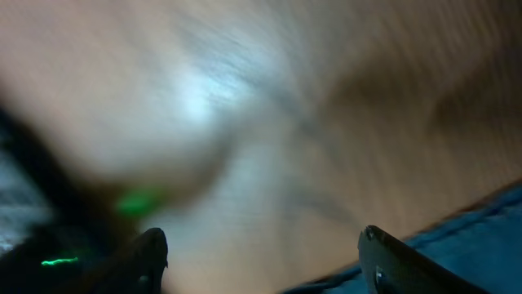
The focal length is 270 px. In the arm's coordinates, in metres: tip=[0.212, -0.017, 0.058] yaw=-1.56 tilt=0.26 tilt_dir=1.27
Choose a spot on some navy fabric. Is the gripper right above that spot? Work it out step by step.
Navy fabric: at (474, 244)
Where the gripper would land: (289, 164)
Offset right in the image ≈ 0.105 m
Offset up in the image ≈ -0.036 m
Image right, in the arm's axes = (cos(yaw), sin(yaw)) = (cos(-1.56), sin(-1.56)) = (0.011, -1.000)
Image up, in the arm's axes = (-sin(yaw), cos(yaw)) = (1.000, 0.011)
Move = offset right × image right + offset up × image up = 0.105 × (0.011, -1.000) + (-0.036) × (1.000, 0.011) = (-0.035, -0.105) m
Goal = tip + move = (0.212, -0.017) + (-0.035, -0.105) = (0.177, -0.122) m
Distance to move = √((-0.035)² + (-0.105)²) = 0.111 m
Lined up (within 0.02 m)? 0.111 ≥ 0.02, so no
